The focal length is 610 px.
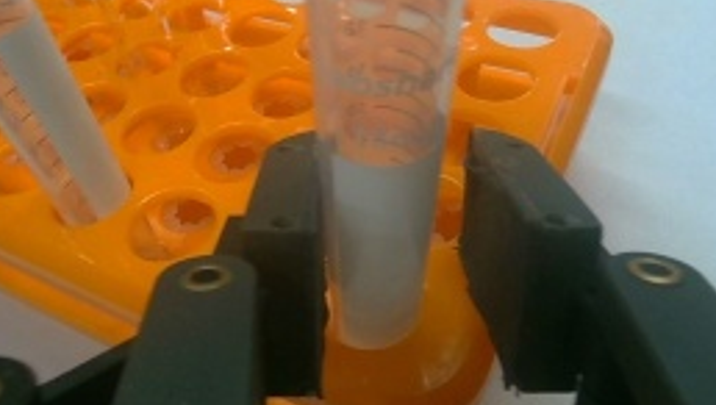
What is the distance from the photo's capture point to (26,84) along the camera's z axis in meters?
0.101

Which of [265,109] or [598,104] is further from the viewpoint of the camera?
[598,104]

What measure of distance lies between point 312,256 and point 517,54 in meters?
0.098

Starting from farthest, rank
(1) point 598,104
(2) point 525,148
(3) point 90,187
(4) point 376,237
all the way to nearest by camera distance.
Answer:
(1) point 598,104 > (3) point 90,187 > (2) point 525,148 > (4) point 376,237

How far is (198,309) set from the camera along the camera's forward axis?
0.065m

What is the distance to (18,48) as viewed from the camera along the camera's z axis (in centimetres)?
9.8

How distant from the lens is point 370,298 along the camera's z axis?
8.2cm

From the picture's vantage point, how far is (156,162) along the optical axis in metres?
0.135

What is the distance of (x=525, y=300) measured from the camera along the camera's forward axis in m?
0.077

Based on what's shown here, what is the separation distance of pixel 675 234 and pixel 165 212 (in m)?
0.133

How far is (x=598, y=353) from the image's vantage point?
74 millimetres

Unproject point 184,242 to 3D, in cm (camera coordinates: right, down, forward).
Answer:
(-3.6, 0.8, 12.5)

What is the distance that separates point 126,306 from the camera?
0.374 ft

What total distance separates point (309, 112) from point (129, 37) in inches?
2.56

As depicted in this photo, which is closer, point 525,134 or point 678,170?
point 525,134

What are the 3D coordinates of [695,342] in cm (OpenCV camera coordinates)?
(3.4, 1.4, 6.1)

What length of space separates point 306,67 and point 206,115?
0.093 ft

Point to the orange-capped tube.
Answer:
[384,104]
